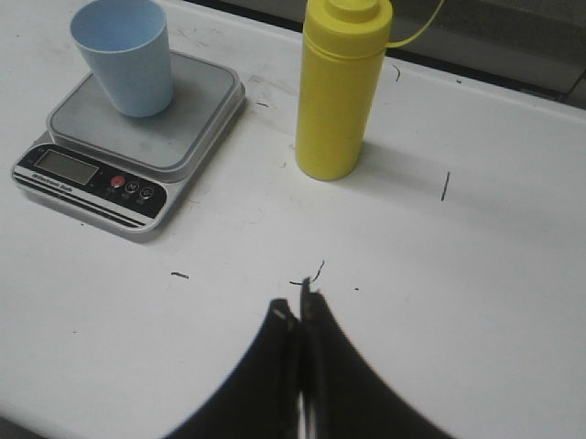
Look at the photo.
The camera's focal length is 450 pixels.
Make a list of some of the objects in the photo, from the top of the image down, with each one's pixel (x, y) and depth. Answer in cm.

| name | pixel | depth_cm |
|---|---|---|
| yellow bottle | [345, 41] | 30.9 |
| light blue cup | [124, 43] | 40.2 |
| digital kitchen scale | [98, 165] | 41.0 |

